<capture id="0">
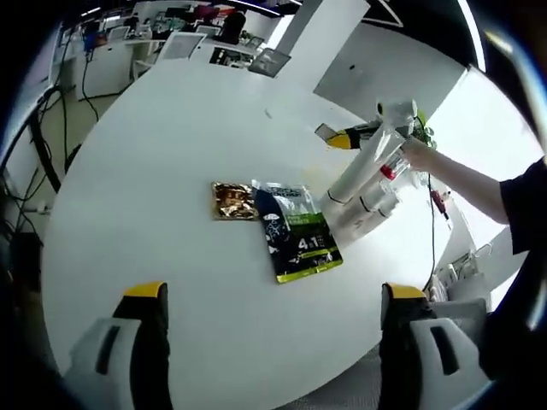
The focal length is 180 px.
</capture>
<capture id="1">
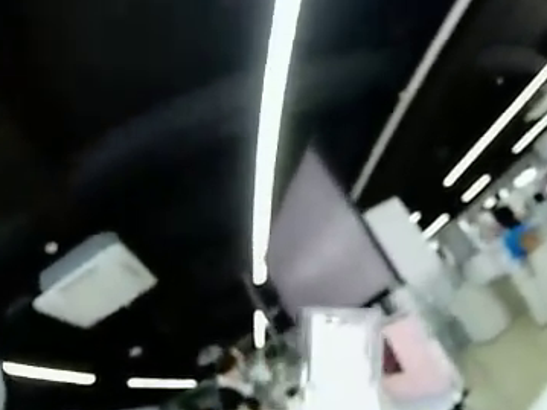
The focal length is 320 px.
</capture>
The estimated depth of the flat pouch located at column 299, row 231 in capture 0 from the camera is 26.2 centimetres.
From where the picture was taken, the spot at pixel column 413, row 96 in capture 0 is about 167.0 centimetres away.
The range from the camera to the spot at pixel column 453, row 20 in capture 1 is 211.0 centimetres.
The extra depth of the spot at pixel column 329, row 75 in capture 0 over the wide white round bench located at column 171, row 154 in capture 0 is 257.9 centimetres.
